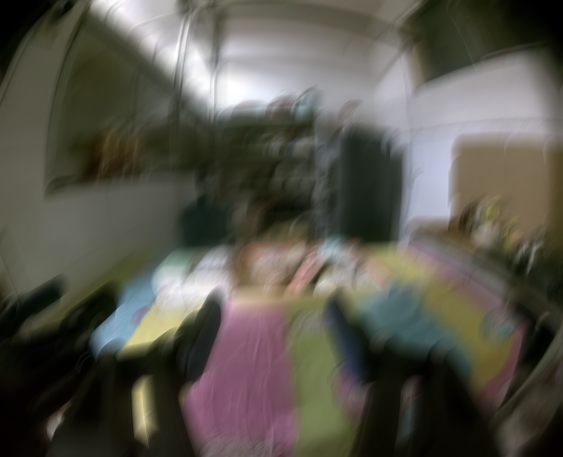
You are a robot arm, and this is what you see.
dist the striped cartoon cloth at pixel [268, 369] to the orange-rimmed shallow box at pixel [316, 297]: 15.9 cm.
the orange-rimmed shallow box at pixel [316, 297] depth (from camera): 35.4 cm.
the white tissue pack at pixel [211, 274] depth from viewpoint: 36.8 cm.
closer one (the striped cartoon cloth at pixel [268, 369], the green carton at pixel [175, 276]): The striped cartoon cloth.
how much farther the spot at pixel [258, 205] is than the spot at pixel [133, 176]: 157.8 cm.
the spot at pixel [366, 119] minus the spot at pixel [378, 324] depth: 197.0 cm.
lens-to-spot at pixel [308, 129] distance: 221.8 cm.
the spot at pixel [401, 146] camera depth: 194.1 cm.
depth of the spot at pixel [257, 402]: 18.4 cm.
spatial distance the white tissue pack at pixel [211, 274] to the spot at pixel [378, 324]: 29.3 cm.
